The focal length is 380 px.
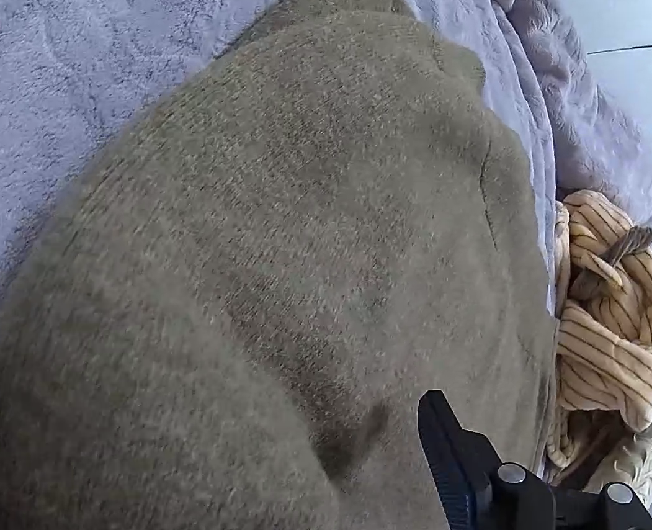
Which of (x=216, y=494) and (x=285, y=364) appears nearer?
(x=216, y=494)

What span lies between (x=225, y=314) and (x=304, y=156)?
0.051 m

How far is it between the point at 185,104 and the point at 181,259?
3.8 cm

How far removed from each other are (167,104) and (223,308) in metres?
0.052

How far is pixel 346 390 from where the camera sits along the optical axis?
0.118 m

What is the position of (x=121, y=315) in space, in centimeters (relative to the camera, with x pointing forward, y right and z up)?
(6.5, -3.9, -0.9)

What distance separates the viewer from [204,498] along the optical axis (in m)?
0.063

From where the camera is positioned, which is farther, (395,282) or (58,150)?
(395,282)

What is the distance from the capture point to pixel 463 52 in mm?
188

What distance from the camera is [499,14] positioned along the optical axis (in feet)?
1.099

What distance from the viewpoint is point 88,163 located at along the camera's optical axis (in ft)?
0.239

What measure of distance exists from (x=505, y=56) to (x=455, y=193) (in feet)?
0.862

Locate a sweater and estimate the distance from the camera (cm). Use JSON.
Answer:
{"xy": [615, 323], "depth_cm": 40.0}

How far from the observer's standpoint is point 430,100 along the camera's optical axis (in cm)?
14.7

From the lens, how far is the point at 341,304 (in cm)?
11.8

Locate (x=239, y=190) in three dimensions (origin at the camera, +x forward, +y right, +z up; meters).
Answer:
(0.094, -0.022, 0.019)

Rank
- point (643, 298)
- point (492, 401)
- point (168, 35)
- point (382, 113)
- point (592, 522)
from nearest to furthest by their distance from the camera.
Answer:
point (592, 522) → point (168, 35) → point (382, 113) → point (492, 401) → point (643, 298)

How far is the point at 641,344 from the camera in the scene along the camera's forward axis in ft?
1.182
